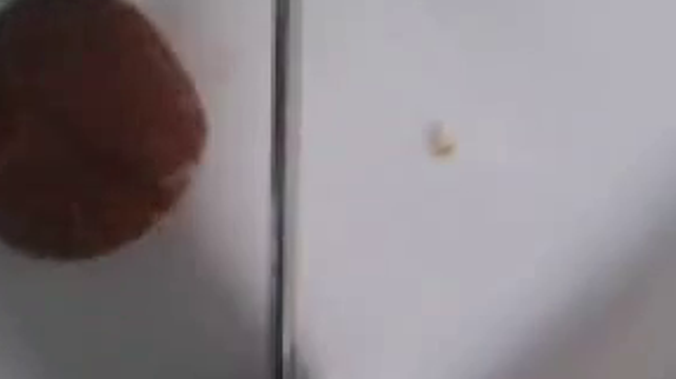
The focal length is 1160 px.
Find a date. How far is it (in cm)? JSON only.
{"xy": [71, 125], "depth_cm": 10.2}
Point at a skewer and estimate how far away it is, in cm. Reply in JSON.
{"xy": [288, 29], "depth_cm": 11.2}
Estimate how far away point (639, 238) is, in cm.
11.8
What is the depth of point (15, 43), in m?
0.10
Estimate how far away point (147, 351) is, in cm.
12.2
